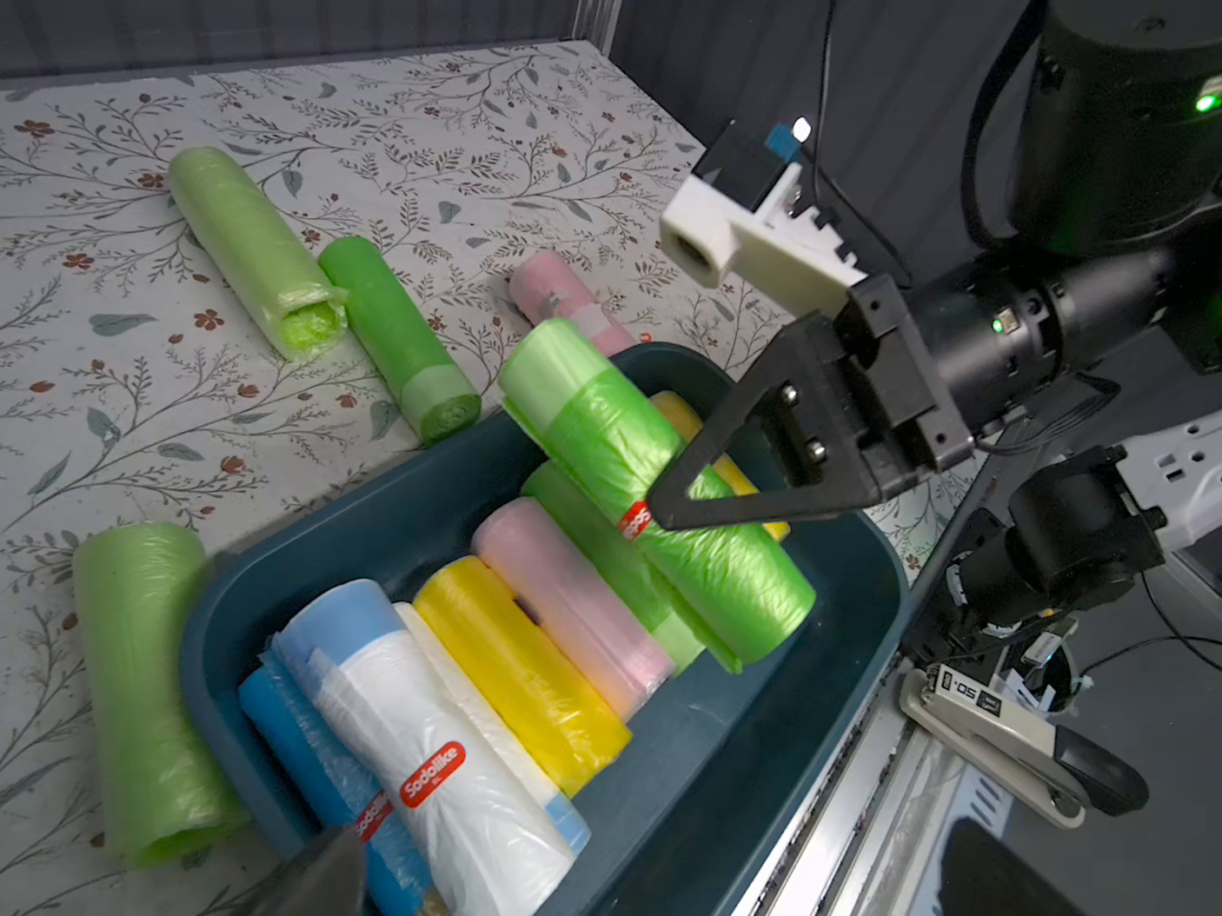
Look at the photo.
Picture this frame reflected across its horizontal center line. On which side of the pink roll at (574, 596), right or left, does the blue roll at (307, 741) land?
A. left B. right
A
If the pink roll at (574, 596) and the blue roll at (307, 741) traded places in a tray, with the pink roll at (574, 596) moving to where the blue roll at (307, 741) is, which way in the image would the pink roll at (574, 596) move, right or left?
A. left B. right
A
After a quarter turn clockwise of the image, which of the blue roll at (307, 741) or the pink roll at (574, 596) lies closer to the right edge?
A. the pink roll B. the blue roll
A
